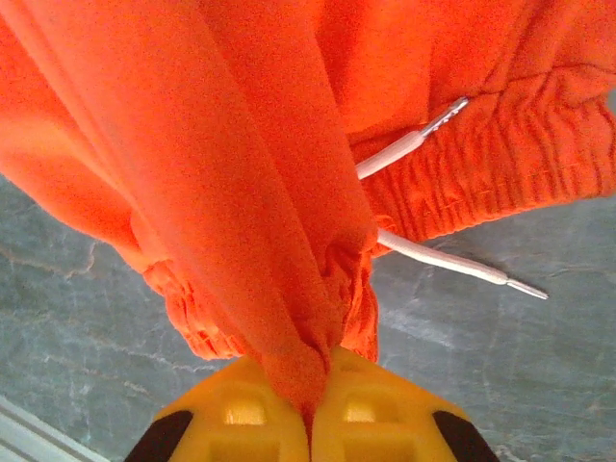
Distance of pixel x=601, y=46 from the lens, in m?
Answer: Somewhere near 0.119 meters.
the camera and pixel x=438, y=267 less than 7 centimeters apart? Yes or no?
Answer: no
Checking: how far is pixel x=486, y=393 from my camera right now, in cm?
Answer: I'd say 16.3 centimeters.
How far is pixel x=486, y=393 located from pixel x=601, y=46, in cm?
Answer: approx 13.8 centimeters
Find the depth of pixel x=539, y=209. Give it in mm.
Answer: 140 millimeters or so.
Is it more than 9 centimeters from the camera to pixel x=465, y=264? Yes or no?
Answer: yes
